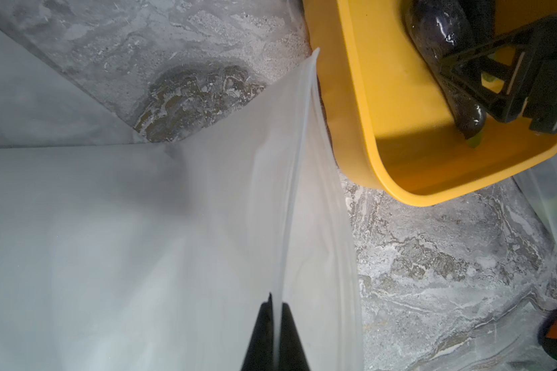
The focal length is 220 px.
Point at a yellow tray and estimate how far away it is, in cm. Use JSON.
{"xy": [400, 149], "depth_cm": 24.1}
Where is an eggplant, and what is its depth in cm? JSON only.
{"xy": [438, 27], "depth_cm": 21.6}
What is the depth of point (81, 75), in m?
0.16
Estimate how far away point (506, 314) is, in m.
0.30
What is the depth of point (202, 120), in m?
0.18
